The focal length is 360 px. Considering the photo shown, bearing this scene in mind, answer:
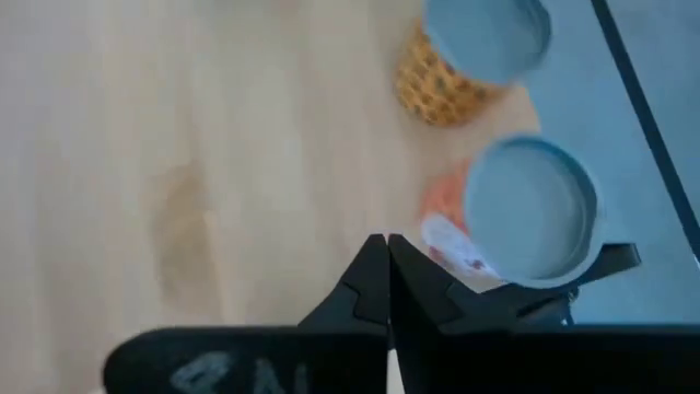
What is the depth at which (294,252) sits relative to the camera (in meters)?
0.183

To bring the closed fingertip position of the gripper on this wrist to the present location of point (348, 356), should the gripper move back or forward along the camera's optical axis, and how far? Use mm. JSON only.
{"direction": "back", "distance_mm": 75}

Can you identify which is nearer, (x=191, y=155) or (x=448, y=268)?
(x=448, y=268)

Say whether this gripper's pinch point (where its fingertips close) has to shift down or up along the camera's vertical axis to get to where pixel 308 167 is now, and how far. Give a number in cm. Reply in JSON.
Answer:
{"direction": "up", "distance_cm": 3.2}

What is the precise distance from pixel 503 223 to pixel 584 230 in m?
0.037

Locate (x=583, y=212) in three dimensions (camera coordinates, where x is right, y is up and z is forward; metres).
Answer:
(0.099, -0.008, 0.148)

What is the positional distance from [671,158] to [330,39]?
1.768m

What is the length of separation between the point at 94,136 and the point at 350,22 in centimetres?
26.2

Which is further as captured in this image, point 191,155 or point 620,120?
point 620,120

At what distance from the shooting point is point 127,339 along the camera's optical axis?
0.303 metres

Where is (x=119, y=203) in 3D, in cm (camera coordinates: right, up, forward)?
(-20.4, -0.8, 31.3)

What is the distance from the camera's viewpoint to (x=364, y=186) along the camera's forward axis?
0.194 m

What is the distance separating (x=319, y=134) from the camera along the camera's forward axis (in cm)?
19.5

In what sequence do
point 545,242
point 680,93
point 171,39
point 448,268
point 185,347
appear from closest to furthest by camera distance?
1. point 185,347
2. point 545,242
3. point 448,268
4. point 171,39
5. point 680,93

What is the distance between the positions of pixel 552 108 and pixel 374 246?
5.047 ft

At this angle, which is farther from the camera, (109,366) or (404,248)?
(404,248)

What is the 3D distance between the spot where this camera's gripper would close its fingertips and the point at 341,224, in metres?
0.081

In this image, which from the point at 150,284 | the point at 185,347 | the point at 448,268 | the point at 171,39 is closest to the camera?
the point at 185,347

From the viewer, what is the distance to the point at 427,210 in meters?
0.187

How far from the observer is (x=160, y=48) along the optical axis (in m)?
0.340

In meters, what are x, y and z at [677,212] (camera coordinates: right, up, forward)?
(1.278, -0.076, 1.366)

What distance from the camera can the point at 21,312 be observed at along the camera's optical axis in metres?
0.290

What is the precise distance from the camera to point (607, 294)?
1272mm

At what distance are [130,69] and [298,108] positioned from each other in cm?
23.6

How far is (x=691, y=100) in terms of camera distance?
1.463m

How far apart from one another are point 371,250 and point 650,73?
1920 mm

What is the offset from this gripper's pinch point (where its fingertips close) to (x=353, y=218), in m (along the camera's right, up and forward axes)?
(-0.008, 0.005, 0.081)
